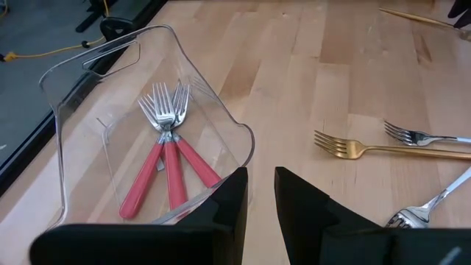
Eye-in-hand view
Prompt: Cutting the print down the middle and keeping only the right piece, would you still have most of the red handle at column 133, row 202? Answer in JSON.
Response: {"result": "no"}

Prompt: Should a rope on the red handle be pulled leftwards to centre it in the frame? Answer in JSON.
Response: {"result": "no"}

